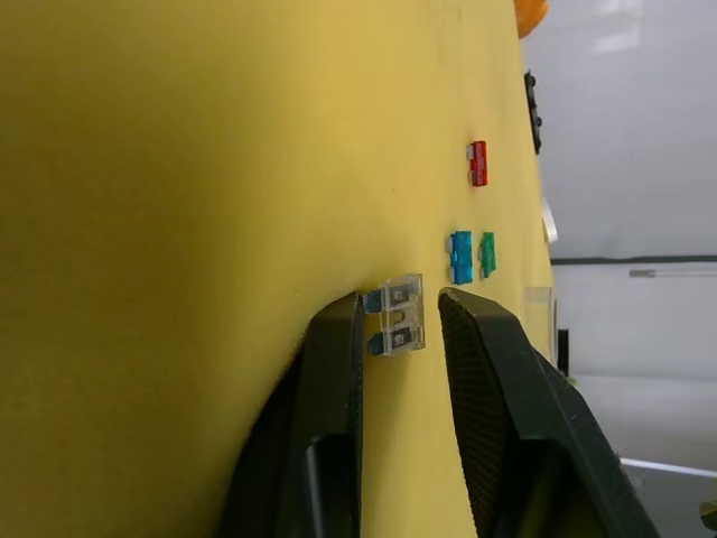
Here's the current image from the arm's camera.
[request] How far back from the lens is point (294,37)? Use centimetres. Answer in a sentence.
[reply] Its depth is about 7.3 centimetres.
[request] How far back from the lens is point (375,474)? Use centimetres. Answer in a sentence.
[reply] Its depth is about 9.4 centimetres.
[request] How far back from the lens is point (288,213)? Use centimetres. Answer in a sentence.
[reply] Its depth is about 7.0 centimetres.
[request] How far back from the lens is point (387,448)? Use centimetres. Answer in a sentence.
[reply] Its depth is about 10.0 centimetres.
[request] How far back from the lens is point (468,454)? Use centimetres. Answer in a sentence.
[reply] Its depth is about 7.7 centimetres.
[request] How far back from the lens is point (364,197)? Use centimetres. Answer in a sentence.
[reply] Its depth is about 9.6 centimetres.
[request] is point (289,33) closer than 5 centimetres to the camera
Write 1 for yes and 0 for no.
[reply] 0
